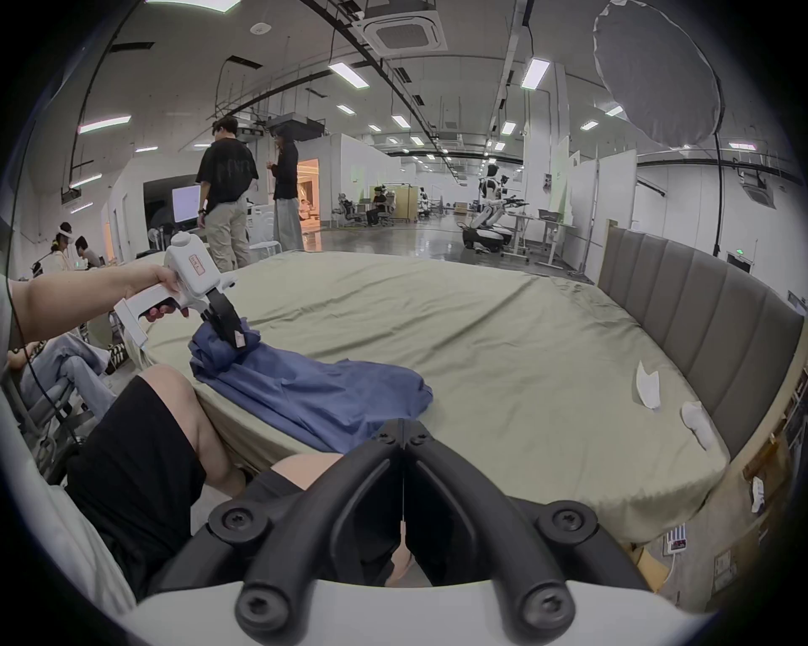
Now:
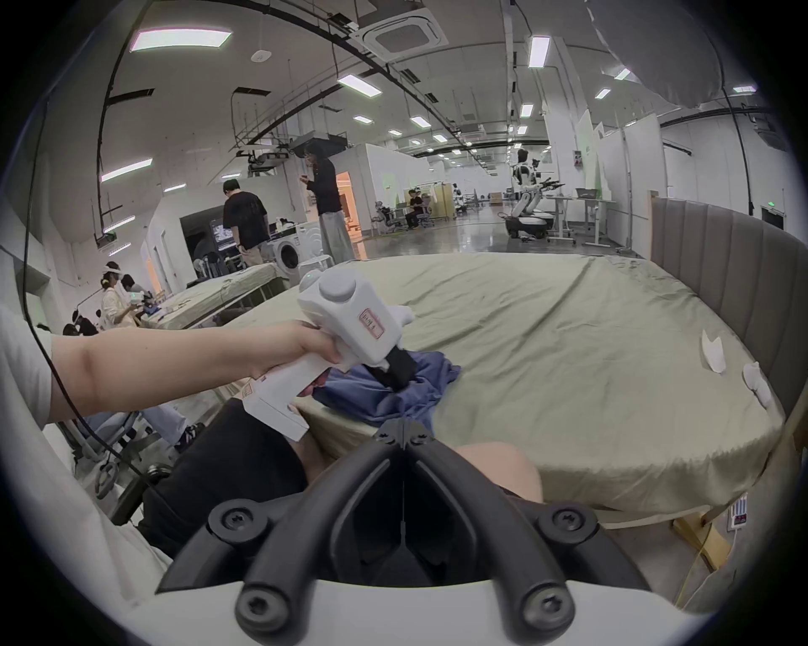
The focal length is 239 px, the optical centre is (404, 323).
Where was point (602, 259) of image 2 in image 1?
[546, 279]
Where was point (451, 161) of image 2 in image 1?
[424, 165]
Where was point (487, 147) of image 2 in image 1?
[461, 157]
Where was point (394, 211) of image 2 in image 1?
[356, 206]
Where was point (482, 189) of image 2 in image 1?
[449, 197]
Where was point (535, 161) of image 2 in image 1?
[505, 178]
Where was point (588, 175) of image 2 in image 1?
[554, 198]
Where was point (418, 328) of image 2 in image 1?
[329, 328]
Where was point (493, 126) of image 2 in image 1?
[472, 138]
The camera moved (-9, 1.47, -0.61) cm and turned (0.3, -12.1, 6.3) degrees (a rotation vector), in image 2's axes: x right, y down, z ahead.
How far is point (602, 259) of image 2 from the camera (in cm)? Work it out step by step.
Same point in image 1: (546, 279)
Lens distortion: too large to triangulate
Depth ≈ 87.6 cm
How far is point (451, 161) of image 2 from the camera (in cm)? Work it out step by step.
Same point in image 1: (424, 165)
Lens distortion: too large to triangulate
Depth ≈ 663.7 cm
